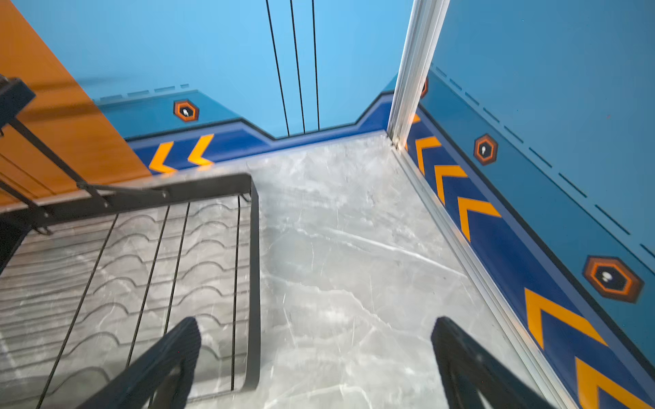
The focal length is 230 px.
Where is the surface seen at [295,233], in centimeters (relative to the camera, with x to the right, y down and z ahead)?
(-4.1, 5.8, 40.1)

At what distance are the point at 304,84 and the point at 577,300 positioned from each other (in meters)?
0.505

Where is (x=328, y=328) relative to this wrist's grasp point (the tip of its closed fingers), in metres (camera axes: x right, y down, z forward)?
(0.013, 0.116, 0.221)

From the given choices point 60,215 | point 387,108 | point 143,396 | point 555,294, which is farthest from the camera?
point 387,108

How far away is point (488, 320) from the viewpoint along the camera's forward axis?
312mm

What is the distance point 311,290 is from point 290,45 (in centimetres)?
38.9

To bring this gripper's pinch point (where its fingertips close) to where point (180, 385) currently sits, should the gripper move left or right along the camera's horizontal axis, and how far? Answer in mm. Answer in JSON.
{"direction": "left", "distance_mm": 47}

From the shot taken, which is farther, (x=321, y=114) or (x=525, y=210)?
(x=321, y=114)

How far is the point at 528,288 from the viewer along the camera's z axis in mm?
329

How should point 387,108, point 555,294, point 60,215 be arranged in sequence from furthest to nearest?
point 387,108, point 60,215, point 555,294

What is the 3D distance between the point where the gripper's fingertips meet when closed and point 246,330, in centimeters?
26.8

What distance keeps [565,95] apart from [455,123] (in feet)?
0.532

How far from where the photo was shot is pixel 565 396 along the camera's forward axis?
0.961ft

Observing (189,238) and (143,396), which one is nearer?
(143,396)

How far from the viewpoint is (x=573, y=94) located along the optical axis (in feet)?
0.789

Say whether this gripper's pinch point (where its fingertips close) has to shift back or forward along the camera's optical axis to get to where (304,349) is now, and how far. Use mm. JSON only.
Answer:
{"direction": "forward", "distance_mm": 207}

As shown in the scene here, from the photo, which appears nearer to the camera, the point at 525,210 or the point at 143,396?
the point at 143,396

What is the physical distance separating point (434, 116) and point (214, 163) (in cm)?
49.0

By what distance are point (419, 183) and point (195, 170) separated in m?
0.498

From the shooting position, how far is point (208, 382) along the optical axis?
0.284m

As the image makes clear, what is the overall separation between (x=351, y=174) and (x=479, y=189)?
0.224m

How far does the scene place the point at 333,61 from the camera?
1.450 ft

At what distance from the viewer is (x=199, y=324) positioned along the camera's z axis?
0.320 metres

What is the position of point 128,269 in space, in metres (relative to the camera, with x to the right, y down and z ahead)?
(-0.306, 0.108, 0.369)

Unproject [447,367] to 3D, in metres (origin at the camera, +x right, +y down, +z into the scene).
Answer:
(0.049, 0.061, 0.088)

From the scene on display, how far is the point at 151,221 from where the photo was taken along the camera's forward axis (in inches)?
16.42

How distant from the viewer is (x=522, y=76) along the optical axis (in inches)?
11.24
